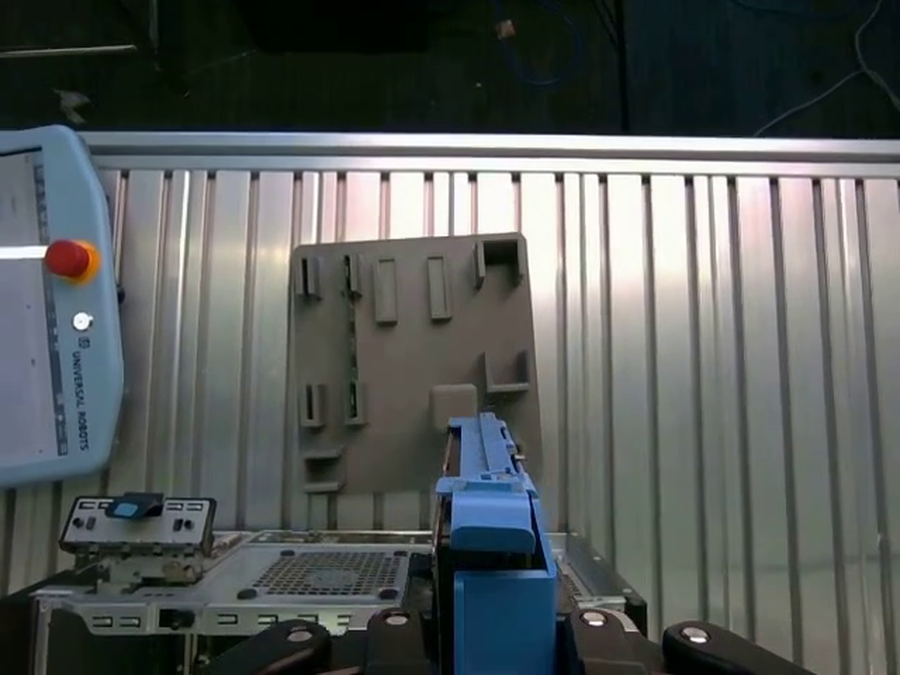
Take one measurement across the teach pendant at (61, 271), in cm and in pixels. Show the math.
Real span: about 29.2 cm
Edges: (61, 127), (61, 478)
Span in pixels = 478 - 127 = 351 px
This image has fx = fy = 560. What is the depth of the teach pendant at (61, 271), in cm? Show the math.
Distance from the camera = focal length * real span / span in pixels = 560 * 29.2 / 351 = 46.6 cm
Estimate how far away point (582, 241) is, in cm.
50.6
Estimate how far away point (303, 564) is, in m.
0.376
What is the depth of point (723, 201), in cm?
50.9
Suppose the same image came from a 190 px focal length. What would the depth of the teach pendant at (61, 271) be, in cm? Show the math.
Distance from the camera = focal length * real span / span in pixels = 190 * 29.2 / 351 = 15.8 cm
